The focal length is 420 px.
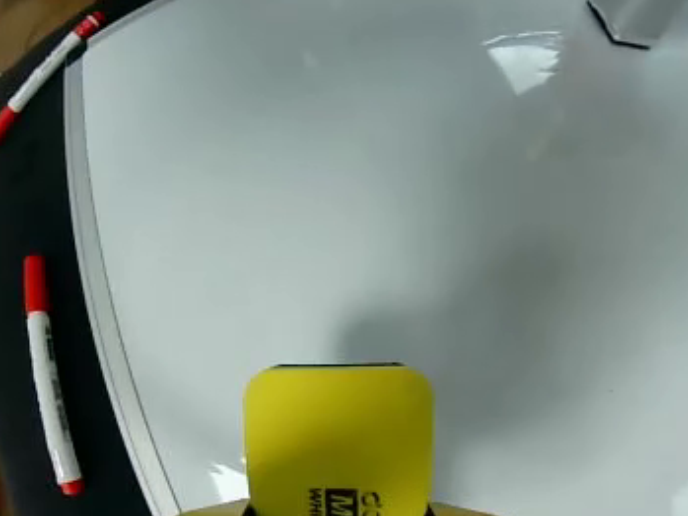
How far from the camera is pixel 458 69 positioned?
0.215m

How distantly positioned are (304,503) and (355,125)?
17.8 cm

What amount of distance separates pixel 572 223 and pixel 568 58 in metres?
0.118

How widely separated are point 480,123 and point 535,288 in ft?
0.298

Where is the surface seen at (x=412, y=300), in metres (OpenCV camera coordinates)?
(0.031, 0.019, 0.183)

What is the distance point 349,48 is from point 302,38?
31 millimetres

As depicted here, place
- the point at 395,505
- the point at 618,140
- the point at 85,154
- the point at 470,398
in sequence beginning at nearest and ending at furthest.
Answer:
the point at 395,505
the point at 470,398
the point at 618,140
the point at 85,154

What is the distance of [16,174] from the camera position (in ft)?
0.783

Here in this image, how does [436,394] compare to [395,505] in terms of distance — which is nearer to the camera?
[395,505]

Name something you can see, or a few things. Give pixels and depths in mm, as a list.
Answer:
- yellow eraser (340, 440): 91 mm

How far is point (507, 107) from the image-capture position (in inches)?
8.13

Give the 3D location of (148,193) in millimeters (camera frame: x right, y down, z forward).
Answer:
(-107, -39, 212)

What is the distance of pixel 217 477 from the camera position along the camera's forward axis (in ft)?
0.553

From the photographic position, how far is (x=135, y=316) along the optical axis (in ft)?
0.635

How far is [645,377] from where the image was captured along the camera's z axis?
0.535 ft

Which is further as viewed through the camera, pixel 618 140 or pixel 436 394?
pixel 618 140

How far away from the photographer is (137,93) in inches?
9.21

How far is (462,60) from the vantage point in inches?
8.55
